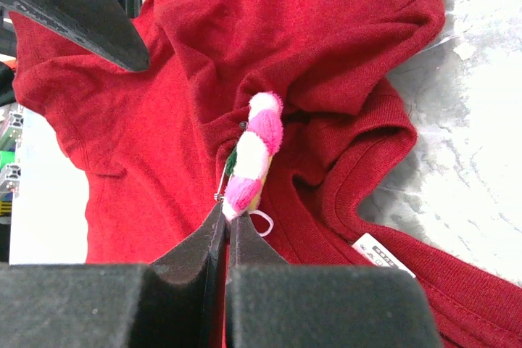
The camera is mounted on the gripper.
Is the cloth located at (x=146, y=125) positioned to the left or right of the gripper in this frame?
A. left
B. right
A. left
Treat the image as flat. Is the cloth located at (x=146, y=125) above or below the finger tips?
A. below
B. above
B. above
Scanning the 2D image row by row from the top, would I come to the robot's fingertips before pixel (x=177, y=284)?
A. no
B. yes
B. yes
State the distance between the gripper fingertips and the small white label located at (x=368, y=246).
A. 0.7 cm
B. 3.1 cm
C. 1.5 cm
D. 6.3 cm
D. 6.3 cm
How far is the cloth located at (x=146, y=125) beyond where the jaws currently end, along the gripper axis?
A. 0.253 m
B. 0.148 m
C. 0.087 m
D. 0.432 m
B. 0.148 m
